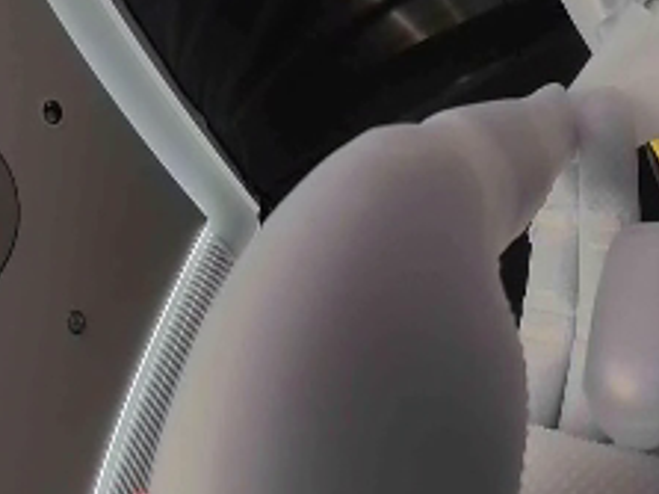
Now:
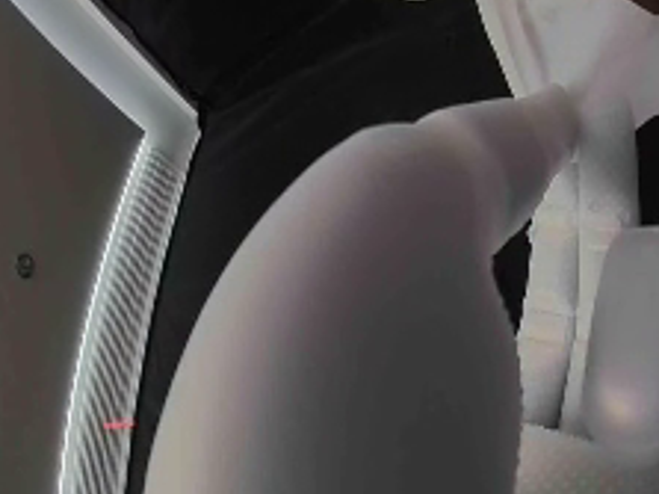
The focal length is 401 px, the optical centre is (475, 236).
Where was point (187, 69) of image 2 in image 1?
[254, 165]
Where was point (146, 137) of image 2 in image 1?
[208, 224]
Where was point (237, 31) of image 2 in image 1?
[306, 138]
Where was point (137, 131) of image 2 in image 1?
[200, 217]
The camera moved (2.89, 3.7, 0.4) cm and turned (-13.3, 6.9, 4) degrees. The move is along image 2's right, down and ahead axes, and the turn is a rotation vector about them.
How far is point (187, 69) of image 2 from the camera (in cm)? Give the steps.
Match in image 1: (254, 165)
Lens distortion: too large to triangulate
Depth ≈ 126.6 cm
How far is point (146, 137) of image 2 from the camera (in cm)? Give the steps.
Match in image 1: (208, 224)
Lens distortion: too large to triangulate
Depth ≈ 116.4 cm
